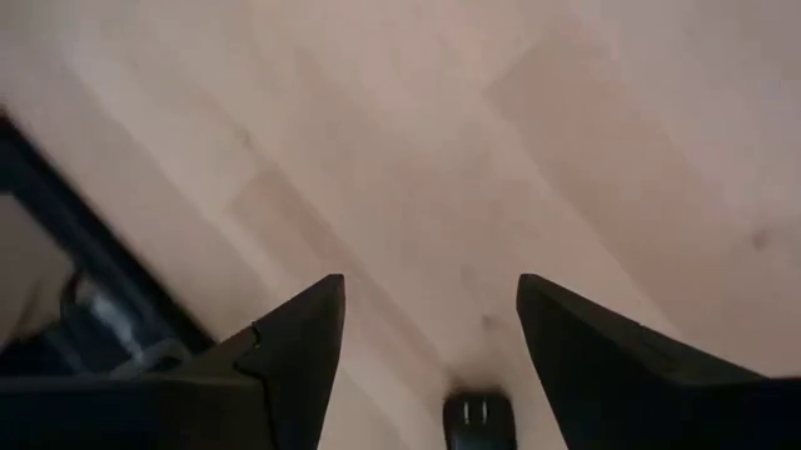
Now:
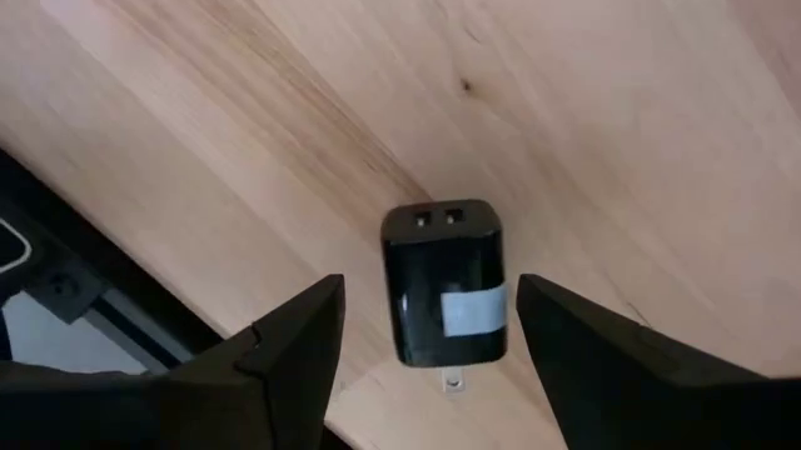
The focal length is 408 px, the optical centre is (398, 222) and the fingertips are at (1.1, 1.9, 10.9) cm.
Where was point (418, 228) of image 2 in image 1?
[465, 425]
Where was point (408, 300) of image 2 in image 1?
out of view
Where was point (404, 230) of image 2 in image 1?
[458, 425]
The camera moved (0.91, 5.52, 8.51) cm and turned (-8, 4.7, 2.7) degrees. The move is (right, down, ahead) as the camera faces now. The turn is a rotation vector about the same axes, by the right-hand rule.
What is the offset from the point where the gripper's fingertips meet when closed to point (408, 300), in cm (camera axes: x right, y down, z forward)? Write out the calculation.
Same point in image 1: out of view, so can't triangulate
Depth ~ 10.7 cm
Right of the camera = (x - centre x) * depth / focal length = (408 - 398) * 10.7 / 408 = 0.3 cm
Down from the camera = (y - centre y) * depth / focal length = (300 - 222) * 10.7 / 408 = 2.0 cm
Offset = (right, down, depth) - fingertips = (0.3, 2.0, 10.7) - (1.1, 1.9, 10.9) = (-0.8, 0.1, -0.2) cm
Is that point where the fingertips would close? yes
